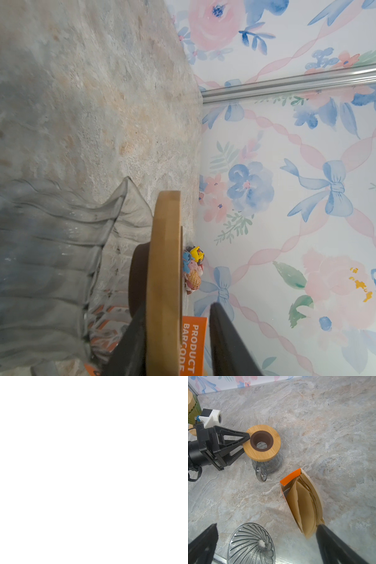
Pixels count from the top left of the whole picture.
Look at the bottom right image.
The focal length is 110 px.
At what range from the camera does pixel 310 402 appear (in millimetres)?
442

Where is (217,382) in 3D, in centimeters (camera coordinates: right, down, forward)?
(-40.1, -50.4, 59.7)

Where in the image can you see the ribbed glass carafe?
(268, 465)

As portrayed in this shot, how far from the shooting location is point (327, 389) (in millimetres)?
451

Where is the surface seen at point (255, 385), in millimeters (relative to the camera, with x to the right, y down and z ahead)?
(-147, -431, 557)

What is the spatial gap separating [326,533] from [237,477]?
35.5 cm

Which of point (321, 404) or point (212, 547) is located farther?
point (321, 404)

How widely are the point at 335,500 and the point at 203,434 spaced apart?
35.2 centimetres

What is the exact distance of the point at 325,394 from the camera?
44.4cm

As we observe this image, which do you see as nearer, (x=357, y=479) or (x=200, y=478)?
(x=357, y=479)

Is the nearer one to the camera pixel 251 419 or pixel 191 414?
pixel 191 414

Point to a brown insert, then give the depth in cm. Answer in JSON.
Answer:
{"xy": [261, 442], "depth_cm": 30.2}

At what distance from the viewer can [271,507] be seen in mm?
323

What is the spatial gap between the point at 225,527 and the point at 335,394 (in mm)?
598

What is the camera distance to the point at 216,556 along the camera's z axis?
0.074 metres

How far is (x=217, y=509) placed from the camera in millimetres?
343

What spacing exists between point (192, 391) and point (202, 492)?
2.355 ft

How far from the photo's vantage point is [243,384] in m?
0.588

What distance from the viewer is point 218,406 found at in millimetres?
558
